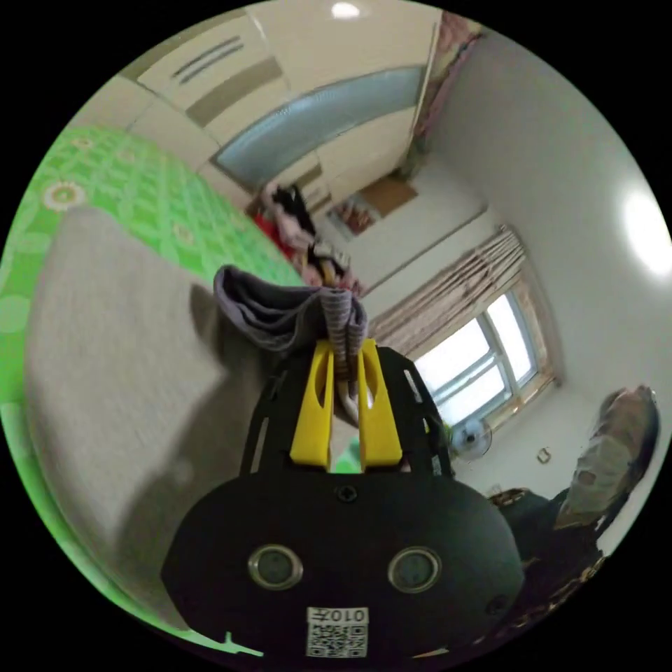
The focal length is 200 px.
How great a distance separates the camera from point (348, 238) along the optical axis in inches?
103.39

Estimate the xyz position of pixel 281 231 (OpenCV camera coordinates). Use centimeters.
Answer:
(-45.4, -87.3, 136.6)

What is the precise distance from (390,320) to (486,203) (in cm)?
254.4

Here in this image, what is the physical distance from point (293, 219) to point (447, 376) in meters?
3.314

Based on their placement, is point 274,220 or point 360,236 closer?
point 274,220

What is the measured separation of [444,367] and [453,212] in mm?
2539

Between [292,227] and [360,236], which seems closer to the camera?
[292,227]

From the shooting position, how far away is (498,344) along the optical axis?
2.711 m

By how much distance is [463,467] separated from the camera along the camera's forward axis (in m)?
2.668

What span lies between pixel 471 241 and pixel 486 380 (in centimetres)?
246.0

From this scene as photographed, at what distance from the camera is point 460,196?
7.082ft

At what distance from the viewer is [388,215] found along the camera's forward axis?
2454mm

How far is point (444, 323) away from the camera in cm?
243.4

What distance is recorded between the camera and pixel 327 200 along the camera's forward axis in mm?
2039

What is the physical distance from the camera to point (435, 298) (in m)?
2.355

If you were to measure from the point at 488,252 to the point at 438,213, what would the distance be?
920 millimetres

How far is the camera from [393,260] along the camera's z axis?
256.8cm

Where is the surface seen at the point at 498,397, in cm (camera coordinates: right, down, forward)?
(308.8, 106.6, 299.1)

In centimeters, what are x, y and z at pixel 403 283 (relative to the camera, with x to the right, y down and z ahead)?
(88.1, -81.3, 254.8)

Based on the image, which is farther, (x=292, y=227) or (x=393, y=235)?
(x=393, y=235)

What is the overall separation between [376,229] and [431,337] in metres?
1.722
